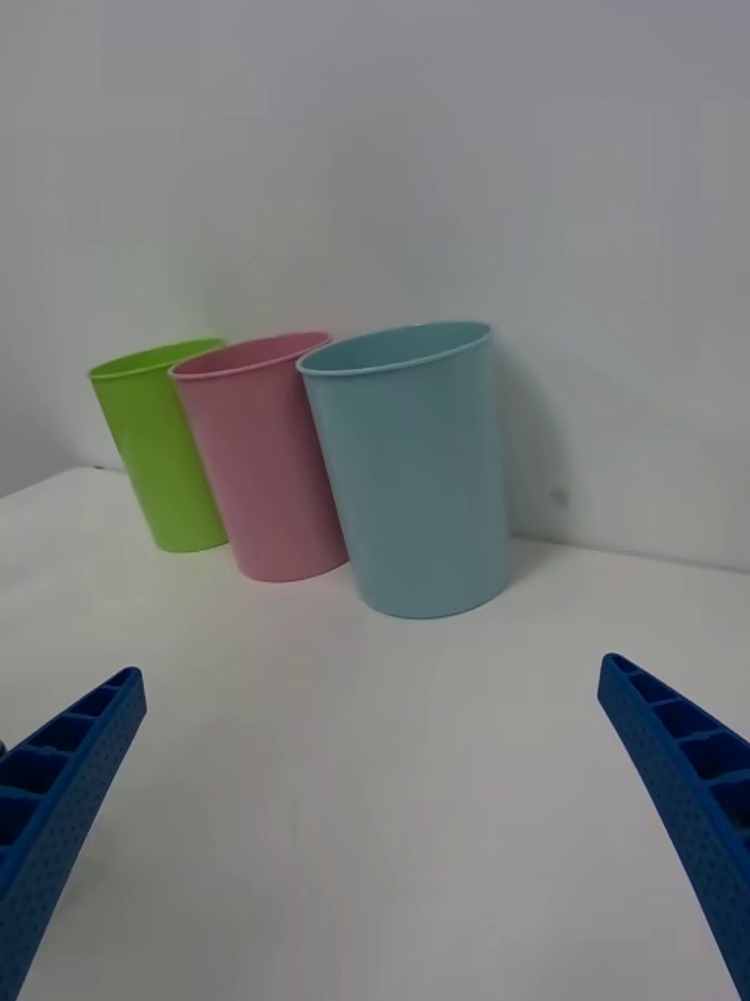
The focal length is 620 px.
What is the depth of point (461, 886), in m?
0.314
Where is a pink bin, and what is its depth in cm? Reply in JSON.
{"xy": [253, 429], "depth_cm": 55.8}
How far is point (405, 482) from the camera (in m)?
0.476
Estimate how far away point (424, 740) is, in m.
0.406
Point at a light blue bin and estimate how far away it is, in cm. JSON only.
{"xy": [413, 457], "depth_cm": 46.5}
